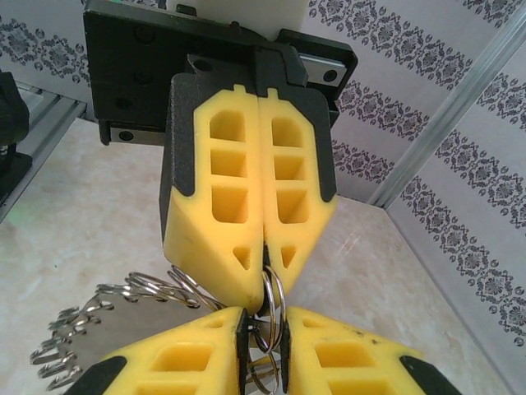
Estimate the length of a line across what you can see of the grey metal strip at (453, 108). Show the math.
True size ≈ 5.1 cm
Opposite edges: (445, 101), (462, 115)
Size in the image = sqrt((462 - 445)^2 + (115 - 101)^2) = 22 px
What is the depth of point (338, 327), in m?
0.07
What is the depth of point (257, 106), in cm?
10.3
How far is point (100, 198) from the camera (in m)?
0.44
